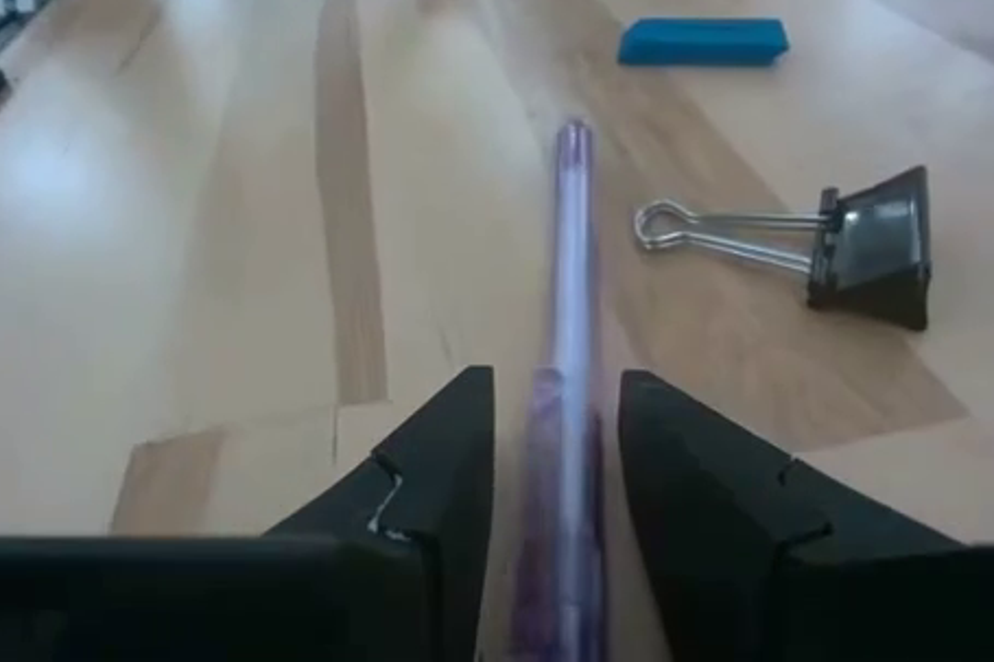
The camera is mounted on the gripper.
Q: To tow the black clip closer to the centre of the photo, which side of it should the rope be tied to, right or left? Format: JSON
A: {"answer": "left"}
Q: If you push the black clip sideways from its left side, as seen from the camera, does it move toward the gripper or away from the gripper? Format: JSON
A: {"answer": "away from the gripper"}
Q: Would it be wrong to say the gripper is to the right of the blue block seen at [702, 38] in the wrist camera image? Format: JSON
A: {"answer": "yes"}
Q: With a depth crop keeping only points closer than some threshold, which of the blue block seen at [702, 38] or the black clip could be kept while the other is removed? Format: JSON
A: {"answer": "the black clip"}
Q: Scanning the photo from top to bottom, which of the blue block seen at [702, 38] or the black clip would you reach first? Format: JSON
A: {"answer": "the blue block"}
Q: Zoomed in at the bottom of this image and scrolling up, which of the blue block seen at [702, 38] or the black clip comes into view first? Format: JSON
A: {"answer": "the black clip"}
